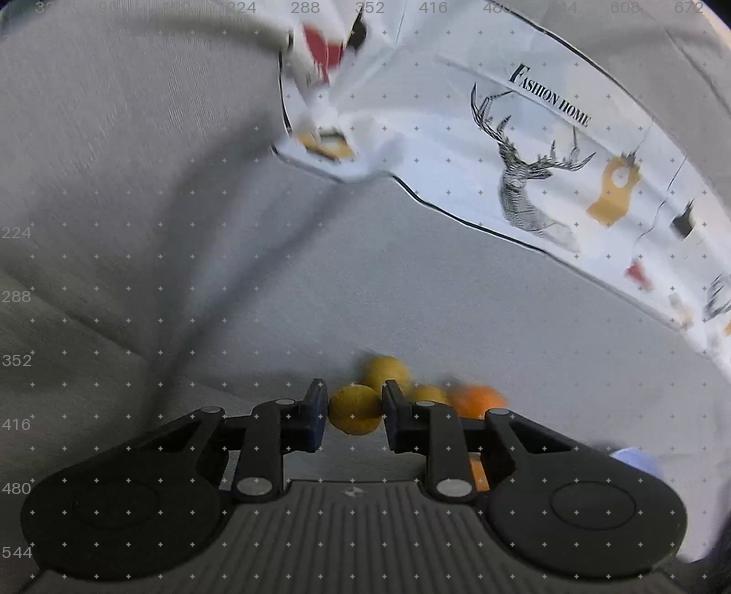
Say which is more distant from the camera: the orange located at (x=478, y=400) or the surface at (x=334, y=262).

surface at (x=334, y=262)

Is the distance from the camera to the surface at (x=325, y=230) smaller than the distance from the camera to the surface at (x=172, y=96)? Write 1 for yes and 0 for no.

0

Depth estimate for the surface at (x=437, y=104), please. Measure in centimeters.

33.9

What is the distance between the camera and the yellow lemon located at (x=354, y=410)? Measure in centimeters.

13.5

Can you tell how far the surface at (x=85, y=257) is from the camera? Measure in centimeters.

7.7

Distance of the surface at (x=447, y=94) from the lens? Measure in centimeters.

32.8

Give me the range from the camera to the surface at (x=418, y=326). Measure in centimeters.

24.0

